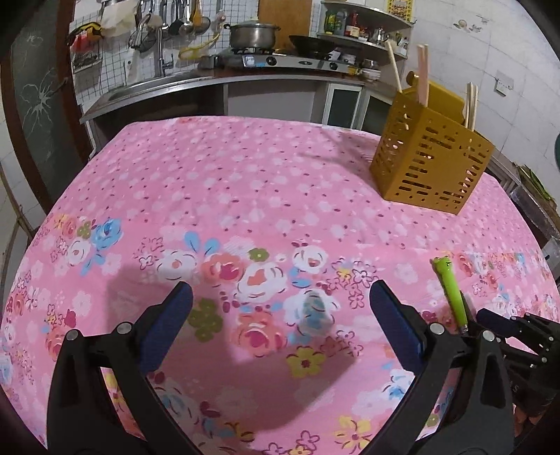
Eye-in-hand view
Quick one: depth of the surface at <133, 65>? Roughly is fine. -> around 75 centimeters
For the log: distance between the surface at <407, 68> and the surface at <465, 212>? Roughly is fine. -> around 172 centimeters
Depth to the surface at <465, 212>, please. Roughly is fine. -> around 26 centimeters
